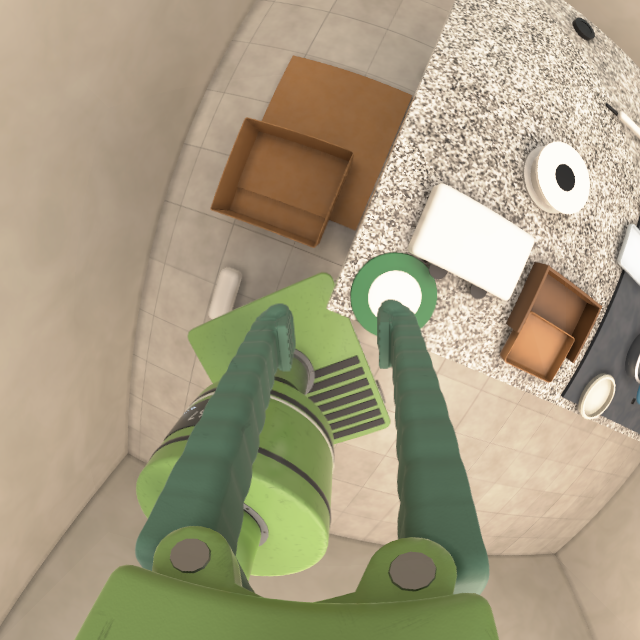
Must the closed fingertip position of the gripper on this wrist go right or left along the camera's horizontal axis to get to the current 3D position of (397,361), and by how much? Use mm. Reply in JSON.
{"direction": "right", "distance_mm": 26}

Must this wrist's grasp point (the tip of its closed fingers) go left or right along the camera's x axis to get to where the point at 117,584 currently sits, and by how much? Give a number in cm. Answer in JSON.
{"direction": "left", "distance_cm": 4.7}

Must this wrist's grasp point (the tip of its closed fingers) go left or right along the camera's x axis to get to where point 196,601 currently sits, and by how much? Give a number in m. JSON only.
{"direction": "left", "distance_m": 0.032}

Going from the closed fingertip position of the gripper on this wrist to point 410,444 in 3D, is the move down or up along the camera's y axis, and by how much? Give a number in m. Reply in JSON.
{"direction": "down", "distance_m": 0.031}

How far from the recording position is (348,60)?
108.8 centimetres

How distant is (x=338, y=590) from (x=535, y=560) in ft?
7.488

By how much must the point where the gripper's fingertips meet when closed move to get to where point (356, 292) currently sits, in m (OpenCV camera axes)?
(0.062, -0.063, 0.393)

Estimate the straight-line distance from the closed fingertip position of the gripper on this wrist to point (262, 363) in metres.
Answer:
0.089

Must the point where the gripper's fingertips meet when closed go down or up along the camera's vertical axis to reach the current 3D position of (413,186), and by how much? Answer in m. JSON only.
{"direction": "up", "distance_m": 0.270}

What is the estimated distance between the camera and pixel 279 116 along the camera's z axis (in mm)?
1180

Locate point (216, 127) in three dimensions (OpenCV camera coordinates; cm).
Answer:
(-48.5, -90.2, 122.3)

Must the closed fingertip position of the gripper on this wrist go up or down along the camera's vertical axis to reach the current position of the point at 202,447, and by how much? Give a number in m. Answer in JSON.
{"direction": "down", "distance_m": 0.034}

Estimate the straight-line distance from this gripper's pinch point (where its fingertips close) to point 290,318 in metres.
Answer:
0.035

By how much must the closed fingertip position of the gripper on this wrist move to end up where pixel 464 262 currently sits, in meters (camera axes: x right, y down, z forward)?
(0.263, -0.116, 0.312)

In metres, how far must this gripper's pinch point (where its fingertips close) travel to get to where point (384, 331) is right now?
0.049

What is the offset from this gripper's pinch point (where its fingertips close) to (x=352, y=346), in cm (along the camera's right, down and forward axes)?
(8.7, 7.3, 71.4)

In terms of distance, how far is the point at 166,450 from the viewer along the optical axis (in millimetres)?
408

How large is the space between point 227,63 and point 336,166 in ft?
2.587

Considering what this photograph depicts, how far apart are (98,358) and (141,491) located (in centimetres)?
114.8

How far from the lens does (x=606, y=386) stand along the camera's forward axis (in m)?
0.637
